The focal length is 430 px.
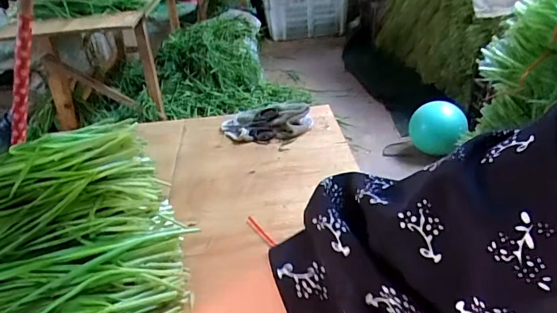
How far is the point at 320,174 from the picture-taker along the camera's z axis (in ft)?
2.381

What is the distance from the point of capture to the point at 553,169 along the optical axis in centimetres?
18.3

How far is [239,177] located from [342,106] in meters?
1.883

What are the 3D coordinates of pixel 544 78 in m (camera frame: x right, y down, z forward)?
(0.591, -0.174, 0.960)

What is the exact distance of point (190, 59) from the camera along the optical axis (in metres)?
2.218

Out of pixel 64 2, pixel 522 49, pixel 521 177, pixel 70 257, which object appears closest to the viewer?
pixel 521 177

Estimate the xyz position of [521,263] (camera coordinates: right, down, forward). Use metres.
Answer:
(0.101, 0.044, 0.179)

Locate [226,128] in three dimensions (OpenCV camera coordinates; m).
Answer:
(-0.104, -0.057, 0.873)

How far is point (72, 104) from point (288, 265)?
1.855 metres

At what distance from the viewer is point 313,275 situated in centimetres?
23.4

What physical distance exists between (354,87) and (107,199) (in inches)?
95.45

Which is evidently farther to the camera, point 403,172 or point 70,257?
point 403,172

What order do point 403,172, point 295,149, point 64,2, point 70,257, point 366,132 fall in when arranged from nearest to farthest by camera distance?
point 70,257 < point 295,149 < point 64,2 < point 403,172 < point 366,132

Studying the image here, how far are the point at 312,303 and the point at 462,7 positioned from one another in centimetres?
257.0

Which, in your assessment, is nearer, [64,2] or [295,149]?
[295,149]

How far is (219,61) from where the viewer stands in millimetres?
2224

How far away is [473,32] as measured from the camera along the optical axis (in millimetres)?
2271

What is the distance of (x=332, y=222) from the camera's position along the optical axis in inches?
9.16

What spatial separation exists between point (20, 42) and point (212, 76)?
1.460 meters

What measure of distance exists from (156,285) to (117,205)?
0.385 feet

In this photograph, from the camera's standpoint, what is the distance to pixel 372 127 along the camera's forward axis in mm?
2230

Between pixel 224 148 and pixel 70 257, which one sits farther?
pixel 224 148

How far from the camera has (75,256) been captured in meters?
0.473
